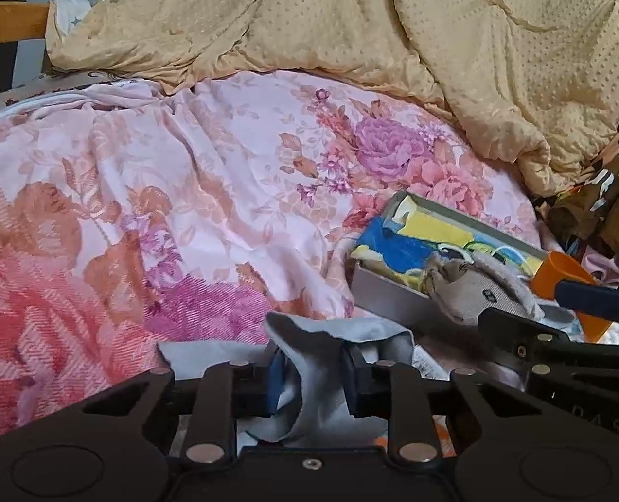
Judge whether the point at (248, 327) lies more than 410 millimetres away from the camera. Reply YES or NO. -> NO
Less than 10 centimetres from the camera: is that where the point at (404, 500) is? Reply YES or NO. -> YES
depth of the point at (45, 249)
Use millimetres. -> 151 millimetres
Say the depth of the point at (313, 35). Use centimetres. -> 57.6 centimetres
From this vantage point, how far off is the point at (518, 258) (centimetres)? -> 46.3 centimetres
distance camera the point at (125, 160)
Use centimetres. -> 25.5 centimetres
